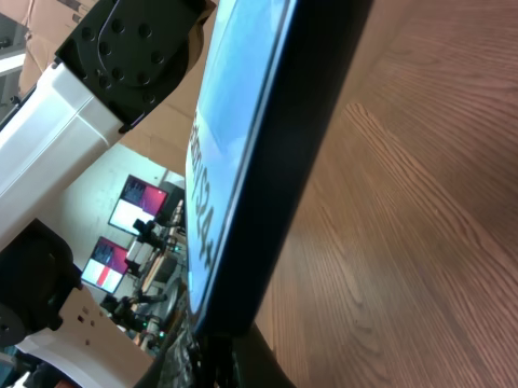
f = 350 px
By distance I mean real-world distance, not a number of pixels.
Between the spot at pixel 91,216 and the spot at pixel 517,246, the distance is 13 ft.
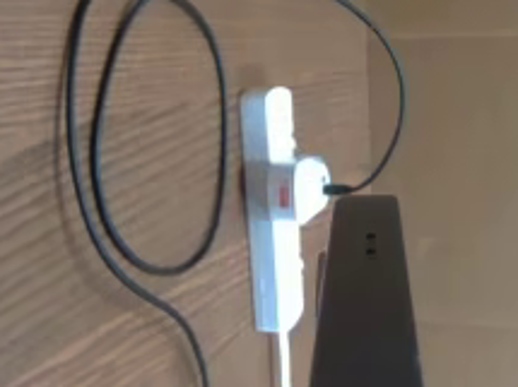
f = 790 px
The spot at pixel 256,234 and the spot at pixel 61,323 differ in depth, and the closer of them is the spot at pixel 61,323.
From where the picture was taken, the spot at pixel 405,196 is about 3 ft away.
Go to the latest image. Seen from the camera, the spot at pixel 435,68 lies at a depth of 3 ft.
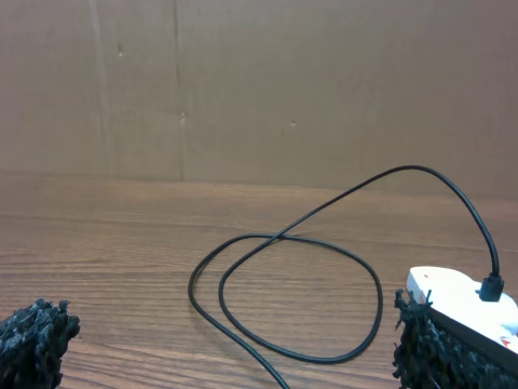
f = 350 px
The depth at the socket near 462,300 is 1 ft.
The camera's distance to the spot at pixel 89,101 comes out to 2 ft.
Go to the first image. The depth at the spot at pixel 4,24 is 11 ft.
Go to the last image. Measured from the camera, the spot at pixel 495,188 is 2 ft away.
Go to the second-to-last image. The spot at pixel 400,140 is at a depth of 3 ft.
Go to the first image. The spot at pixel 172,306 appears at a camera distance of 8 ft.
